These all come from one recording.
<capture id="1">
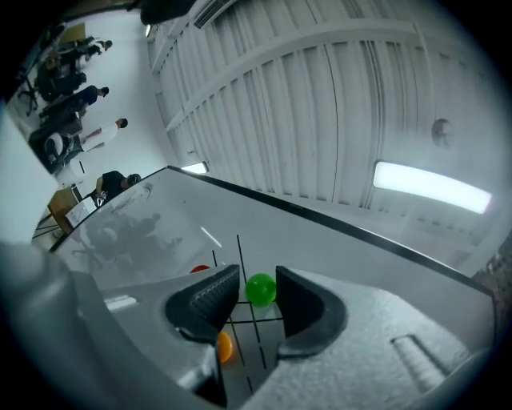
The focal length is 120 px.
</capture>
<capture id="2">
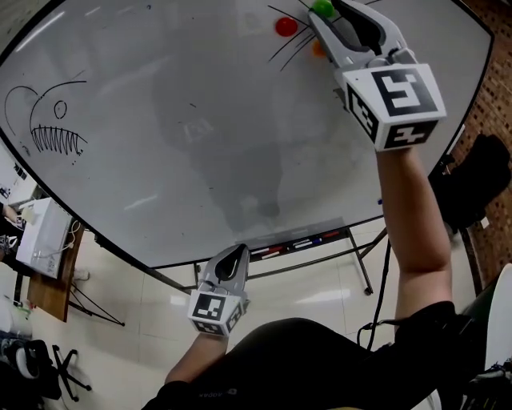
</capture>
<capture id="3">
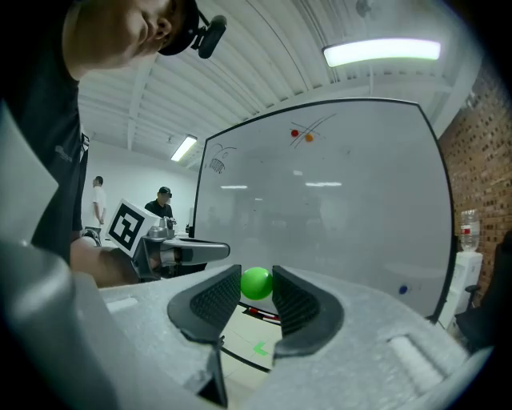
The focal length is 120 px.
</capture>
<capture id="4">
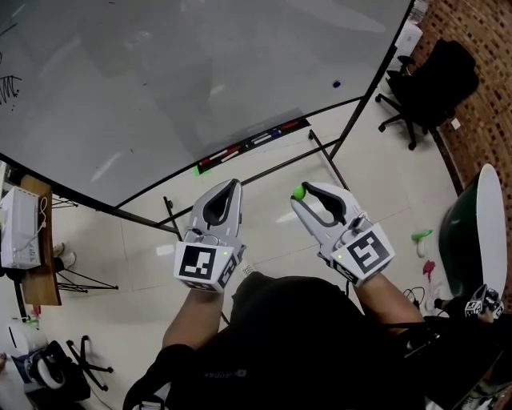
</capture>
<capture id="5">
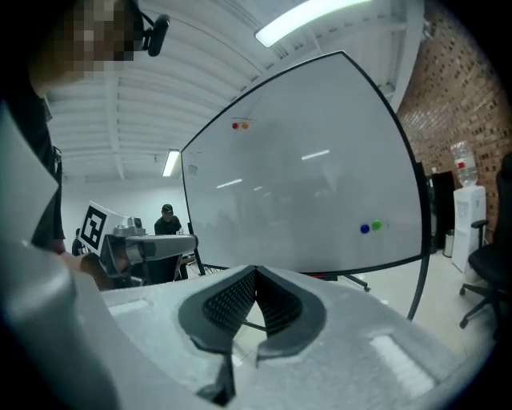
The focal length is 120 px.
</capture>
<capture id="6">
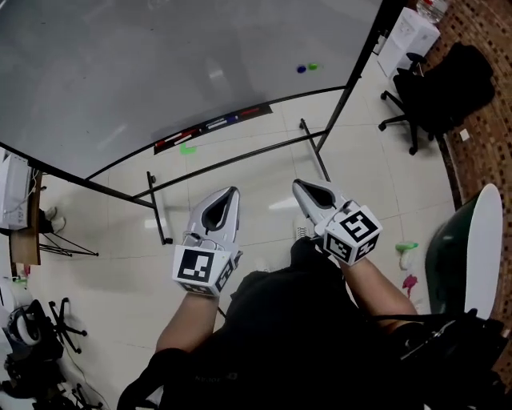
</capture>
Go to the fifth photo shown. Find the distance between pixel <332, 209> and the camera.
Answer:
361 millimeters
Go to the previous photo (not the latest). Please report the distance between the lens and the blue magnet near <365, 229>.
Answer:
310 millimeters
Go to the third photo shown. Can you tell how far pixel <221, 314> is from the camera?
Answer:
69 millimeters
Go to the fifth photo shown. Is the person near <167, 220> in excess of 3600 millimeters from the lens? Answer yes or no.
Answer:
no
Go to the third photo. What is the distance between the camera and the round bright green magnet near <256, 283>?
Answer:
100 millimeters
